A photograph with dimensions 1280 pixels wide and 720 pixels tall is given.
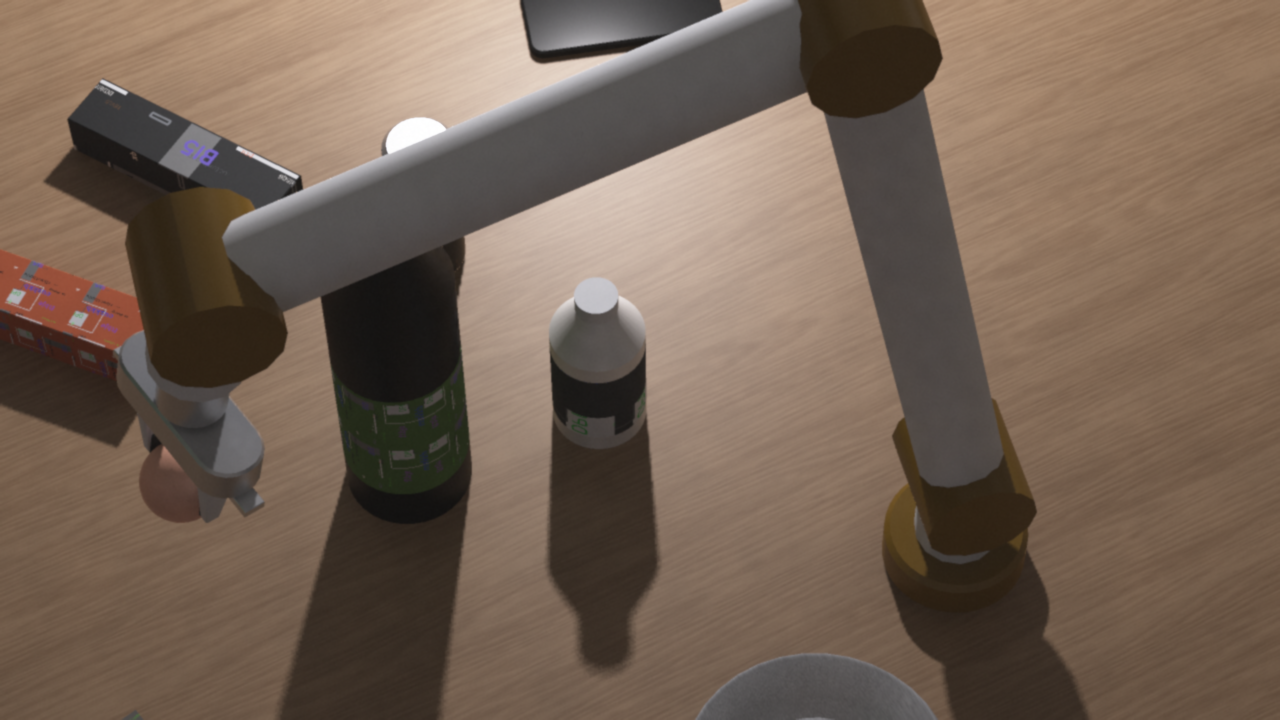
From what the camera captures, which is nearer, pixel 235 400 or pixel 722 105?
pixel 722 105

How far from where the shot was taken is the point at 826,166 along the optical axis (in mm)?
2510

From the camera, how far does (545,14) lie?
2.58 meters

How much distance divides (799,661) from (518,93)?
540 mm

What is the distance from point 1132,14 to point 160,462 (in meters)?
0.96

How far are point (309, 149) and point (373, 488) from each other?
331 millimetres

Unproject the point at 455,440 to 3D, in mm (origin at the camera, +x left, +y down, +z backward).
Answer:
(126, 55, -2286)

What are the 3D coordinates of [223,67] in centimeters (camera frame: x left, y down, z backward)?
(31.8, -22.3, -256.6)

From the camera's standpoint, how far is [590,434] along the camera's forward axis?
2357 mm

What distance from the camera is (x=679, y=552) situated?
2325 millimetres

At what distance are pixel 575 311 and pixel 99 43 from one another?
0.52 m

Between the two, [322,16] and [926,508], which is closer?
[926,508]

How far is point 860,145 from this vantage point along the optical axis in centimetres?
185.8

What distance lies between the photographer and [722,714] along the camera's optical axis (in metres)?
2.23

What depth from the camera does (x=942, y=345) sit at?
2.04 meters

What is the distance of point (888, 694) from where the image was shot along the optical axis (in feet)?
7.36

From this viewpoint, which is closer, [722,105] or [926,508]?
[722,105]

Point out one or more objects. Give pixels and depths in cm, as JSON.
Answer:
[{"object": "bottle", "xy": [598, 366], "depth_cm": 228.9}]
